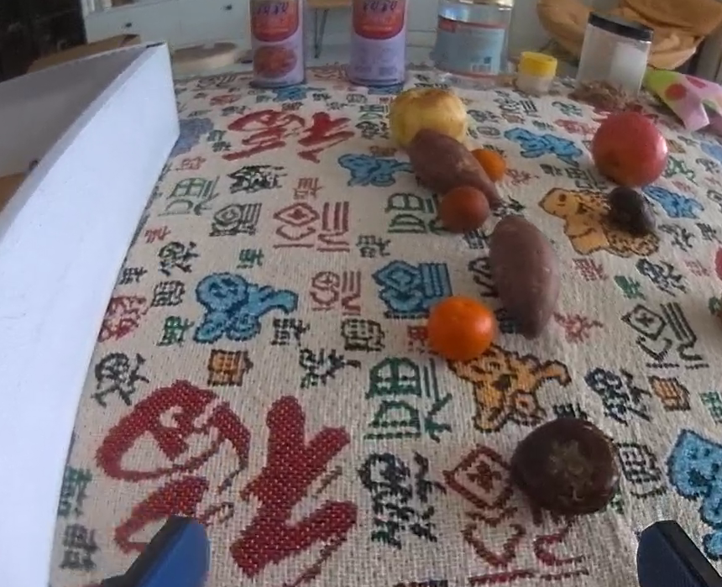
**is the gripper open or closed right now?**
open

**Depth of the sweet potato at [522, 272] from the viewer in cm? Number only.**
25.4

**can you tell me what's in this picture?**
a gripper reaches over a patterned cloth scattered with fruit and sweet potatoes, with a white box on the left and cans and jars at the back.

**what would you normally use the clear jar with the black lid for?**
storing things, like food

